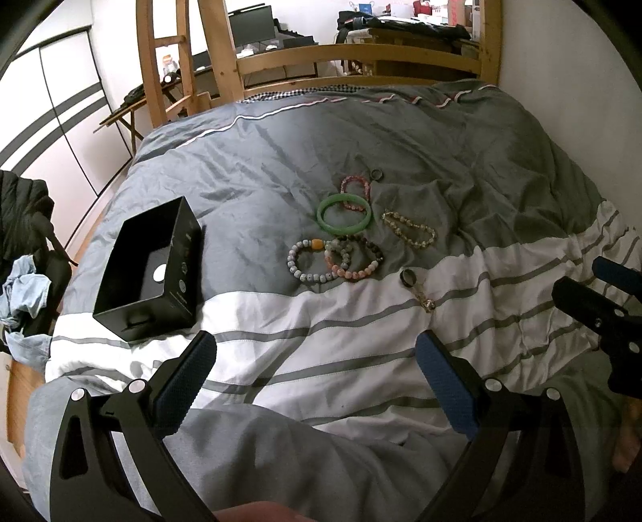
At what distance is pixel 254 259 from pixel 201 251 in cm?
9.1

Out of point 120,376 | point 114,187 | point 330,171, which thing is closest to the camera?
point 120,376

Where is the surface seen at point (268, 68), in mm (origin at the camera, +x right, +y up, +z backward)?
(-189, 745, -691)

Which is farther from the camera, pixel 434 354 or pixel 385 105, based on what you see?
pixel 385 105

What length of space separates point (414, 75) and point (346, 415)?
1.16 m

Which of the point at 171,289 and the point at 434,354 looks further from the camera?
the point at 171,289

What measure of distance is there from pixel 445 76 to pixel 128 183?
1.22 metres

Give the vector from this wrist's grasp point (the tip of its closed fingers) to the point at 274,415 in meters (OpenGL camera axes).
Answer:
(-0.030, -0.067, -0.016)

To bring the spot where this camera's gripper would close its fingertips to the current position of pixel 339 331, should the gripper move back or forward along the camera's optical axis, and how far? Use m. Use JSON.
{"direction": "forward", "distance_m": 0.102}

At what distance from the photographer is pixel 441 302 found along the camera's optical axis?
243 millimetres

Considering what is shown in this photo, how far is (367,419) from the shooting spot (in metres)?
0.17

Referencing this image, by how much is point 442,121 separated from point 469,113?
0.08 metres

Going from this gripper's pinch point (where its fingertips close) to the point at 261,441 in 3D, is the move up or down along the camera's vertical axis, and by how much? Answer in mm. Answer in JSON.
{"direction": "down", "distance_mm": 67}

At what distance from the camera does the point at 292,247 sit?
291 mm

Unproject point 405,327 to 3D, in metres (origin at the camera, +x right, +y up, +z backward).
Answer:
(0.081, -0.055, -0.216)

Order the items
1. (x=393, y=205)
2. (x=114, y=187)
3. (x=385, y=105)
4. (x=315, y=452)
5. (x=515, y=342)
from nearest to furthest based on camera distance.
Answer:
(x=315, y=452) → (x=515, y=342) → (x=393, y=205) → (x=385, y=105) → (x=114, y=187)

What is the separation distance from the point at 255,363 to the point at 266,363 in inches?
0.41

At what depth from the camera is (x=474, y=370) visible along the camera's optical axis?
0.07m

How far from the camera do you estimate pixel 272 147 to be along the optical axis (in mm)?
421

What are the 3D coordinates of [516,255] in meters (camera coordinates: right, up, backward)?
(0.263, 0.015, -0.252)

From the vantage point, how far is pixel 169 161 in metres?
0.47

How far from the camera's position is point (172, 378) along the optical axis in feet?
0.23

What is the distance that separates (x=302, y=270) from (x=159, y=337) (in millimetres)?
184

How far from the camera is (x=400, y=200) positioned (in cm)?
32.8

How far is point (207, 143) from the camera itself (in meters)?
0.49

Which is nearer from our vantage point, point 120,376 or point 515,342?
point 120,376

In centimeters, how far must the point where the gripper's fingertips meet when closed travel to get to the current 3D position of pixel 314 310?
12.2
